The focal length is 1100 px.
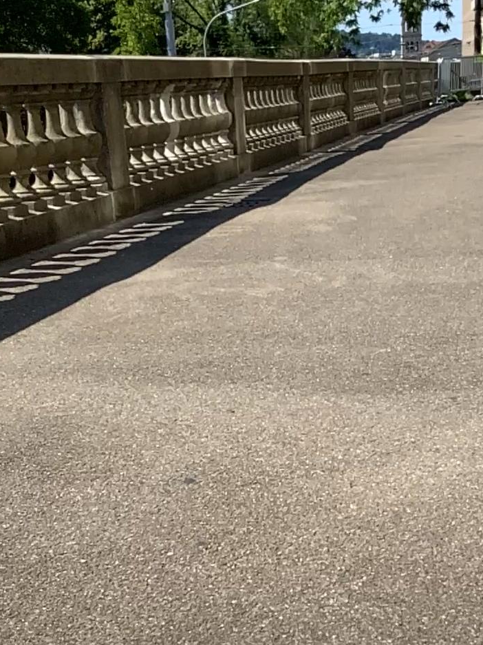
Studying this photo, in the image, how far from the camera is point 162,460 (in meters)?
2.79

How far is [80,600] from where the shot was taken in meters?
2.04

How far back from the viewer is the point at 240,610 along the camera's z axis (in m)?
1.95

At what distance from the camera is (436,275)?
491cm

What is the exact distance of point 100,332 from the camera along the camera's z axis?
434 centimetres

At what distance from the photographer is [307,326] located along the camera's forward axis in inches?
163

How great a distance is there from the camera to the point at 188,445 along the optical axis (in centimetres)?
289

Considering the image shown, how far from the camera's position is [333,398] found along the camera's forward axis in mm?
3194

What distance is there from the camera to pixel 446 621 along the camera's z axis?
1.84m
